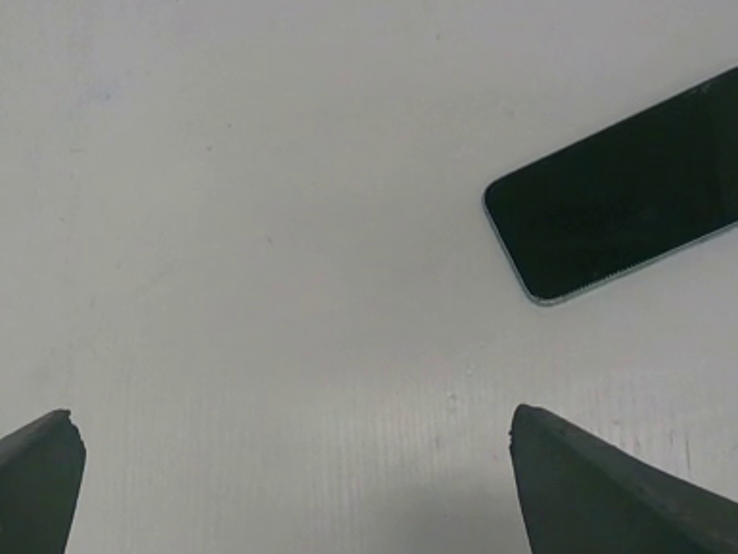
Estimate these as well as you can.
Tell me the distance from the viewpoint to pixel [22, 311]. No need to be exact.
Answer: It's roughly 17 in from the lens.
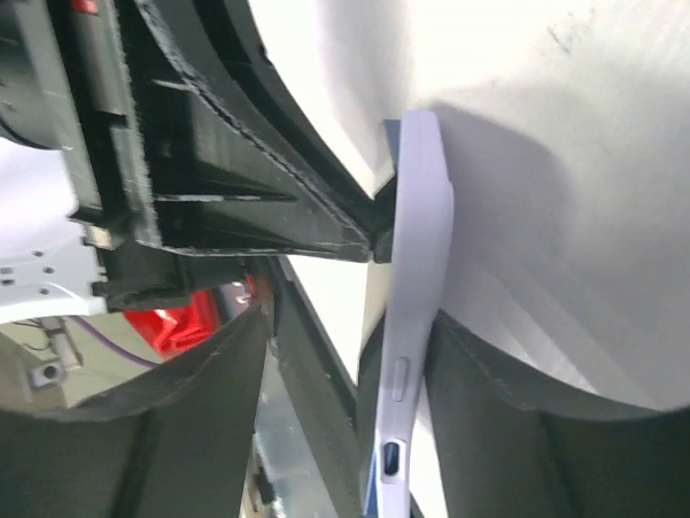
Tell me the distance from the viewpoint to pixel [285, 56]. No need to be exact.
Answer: It's roughly 11 in from the lens.
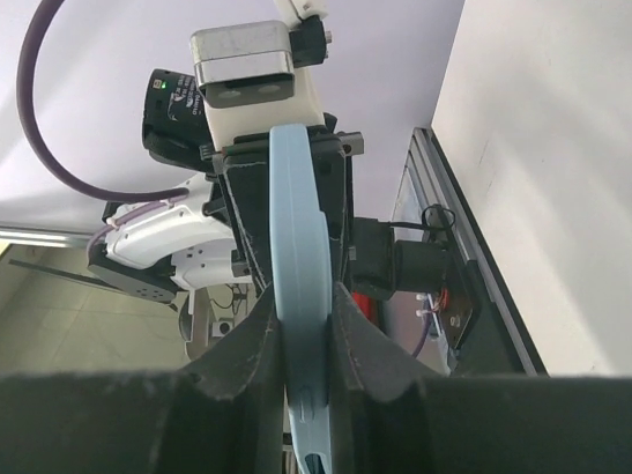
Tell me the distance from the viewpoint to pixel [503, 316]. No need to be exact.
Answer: It's roughly 16 in from the lens.
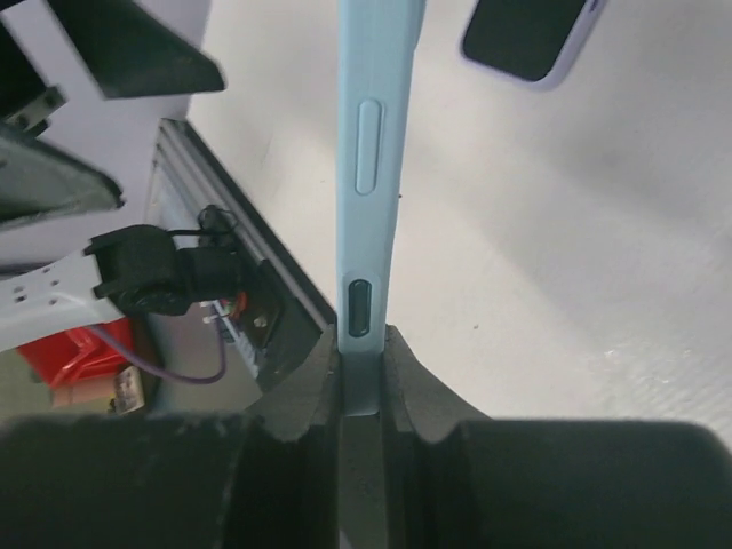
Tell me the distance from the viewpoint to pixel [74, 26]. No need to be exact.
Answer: It's roughly 8 in from the lens.
